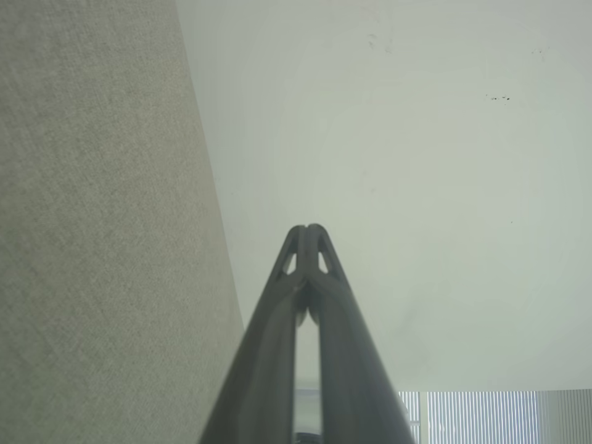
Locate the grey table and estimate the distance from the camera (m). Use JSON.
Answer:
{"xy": [49, 215], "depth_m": 0.163}

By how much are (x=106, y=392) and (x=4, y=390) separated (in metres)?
0.074

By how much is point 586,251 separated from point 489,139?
0.452 metres

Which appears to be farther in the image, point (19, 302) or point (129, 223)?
point (129, 223)

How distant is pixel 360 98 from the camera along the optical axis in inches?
21.98

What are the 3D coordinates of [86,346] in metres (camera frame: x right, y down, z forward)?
(-0.127, 0.076, 0.190)

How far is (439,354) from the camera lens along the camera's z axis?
36.17 inches

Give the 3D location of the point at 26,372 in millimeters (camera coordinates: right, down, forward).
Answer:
(-133, 74, 153)

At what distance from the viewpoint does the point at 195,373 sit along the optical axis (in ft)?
1.142

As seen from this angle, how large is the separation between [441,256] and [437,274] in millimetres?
62

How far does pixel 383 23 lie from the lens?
1.580 ft

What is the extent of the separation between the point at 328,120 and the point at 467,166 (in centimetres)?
32.0

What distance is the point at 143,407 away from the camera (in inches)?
9.83

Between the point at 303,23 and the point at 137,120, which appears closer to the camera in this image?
the point at 137,120

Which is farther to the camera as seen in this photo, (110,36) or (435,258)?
(435,258)

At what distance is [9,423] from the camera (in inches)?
5.71

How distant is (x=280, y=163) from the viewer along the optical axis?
0.648 meters

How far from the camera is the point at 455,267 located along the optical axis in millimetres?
797
